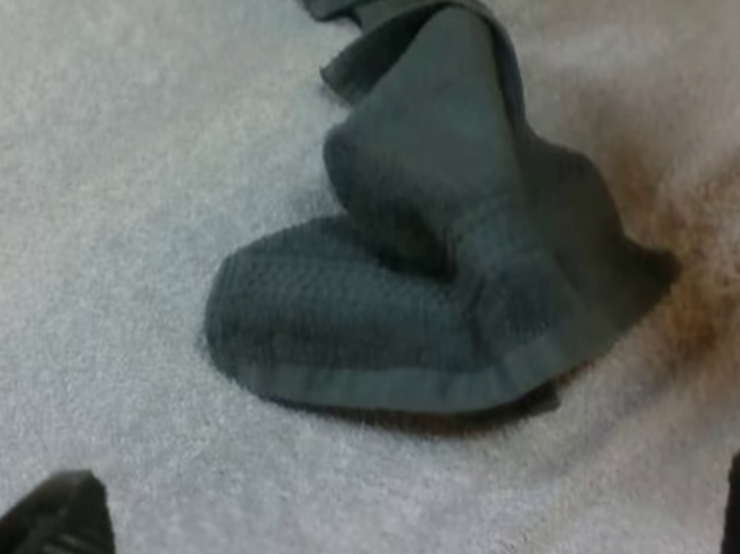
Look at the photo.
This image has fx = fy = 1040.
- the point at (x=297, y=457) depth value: 16.5 in
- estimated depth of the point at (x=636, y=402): 17.2 in
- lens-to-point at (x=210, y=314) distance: 17.6 in
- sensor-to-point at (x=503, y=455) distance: 16.6 in
